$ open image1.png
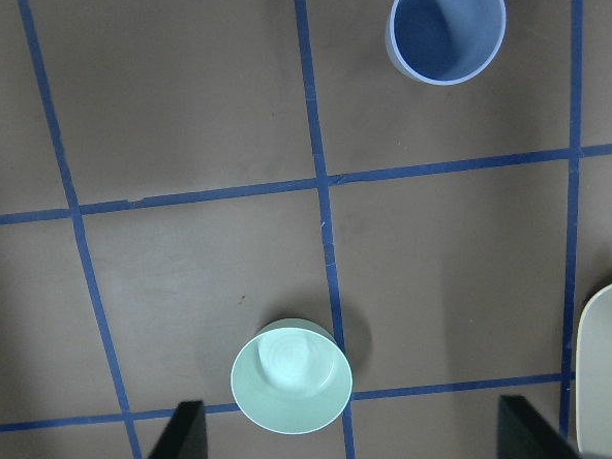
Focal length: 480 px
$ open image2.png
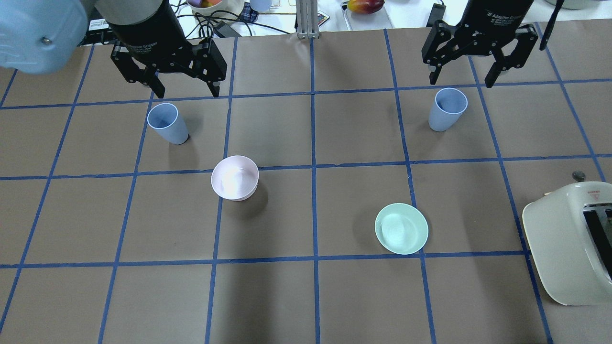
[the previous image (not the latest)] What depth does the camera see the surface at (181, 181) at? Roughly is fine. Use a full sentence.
The depth of the surface at (181, 181) is 46 cm.
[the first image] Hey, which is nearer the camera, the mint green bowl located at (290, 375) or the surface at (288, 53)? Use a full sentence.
Weighing the mint green bowl located at (290, 375) against the surface at (288, 53) for camera distance, the nearer is the surface at (288, 53).
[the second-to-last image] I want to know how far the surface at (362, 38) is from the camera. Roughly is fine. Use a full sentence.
The surface at (362, 38) lies at roughly 42 cm from the camera.
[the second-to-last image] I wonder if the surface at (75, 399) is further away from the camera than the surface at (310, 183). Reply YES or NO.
YES
